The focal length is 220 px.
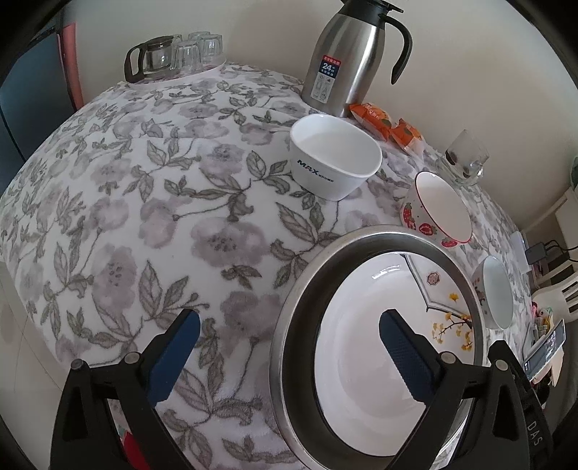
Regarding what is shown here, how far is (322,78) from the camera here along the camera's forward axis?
1.031 feet

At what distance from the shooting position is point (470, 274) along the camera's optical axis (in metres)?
0.273

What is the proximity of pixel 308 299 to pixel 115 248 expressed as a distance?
20.6cm

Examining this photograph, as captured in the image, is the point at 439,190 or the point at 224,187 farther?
the point at 439,190

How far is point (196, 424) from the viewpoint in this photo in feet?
0.441

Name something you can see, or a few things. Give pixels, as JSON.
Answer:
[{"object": "white MAX bowl", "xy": [334, 159]}]

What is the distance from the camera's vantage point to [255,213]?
0.778 feet

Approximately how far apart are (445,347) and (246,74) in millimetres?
629

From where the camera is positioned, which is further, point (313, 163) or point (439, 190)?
point (439, 190)

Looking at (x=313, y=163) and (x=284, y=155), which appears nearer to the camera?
(x=313, y=163)

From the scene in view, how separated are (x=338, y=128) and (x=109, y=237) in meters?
0.316

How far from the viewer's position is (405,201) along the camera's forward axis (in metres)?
0.260

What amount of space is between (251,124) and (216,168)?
114mm

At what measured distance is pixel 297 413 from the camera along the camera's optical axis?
0.366ft

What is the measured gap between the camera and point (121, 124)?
0.869 ft

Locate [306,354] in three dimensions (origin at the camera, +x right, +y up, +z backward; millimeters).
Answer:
(12, -67, -130)

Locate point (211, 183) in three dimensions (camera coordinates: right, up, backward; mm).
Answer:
(-91, 76, -243)

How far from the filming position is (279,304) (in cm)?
20.0
